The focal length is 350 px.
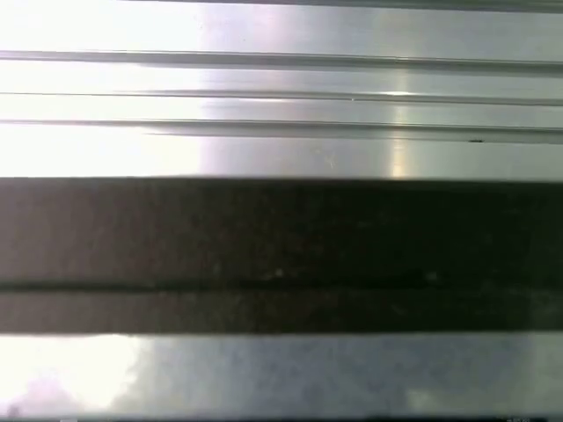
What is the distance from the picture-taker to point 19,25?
0.20m

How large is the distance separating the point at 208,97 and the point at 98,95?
0.06 meters

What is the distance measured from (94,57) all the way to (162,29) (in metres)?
0.04

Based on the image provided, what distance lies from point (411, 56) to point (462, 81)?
3.4 centimetres

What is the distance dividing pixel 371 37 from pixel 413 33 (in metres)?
0.03

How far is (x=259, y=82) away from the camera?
203mm

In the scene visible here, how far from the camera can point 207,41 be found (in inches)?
7.80

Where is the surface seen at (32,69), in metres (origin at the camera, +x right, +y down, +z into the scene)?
(-0.141, -0.083, 0.197)

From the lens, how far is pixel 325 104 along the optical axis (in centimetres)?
20.5

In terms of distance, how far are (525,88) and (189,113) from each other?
7.88 inches

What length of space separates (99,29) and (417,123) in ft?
0.63

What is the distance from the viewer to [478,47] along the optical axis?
0.667 ft

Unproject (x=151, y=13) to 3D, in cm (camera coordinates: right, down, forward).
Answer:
(-7.3, -11.5, 19.7)

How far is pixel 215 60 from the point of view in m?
0.20

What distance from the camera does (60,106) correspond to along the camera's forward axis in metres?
0.20

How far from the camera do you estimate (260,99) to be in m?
0.20

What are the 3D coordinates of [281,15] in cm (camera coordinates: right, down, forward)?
(0.1, -11.5, 20.0)

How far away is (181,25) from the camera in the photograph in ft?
0.65
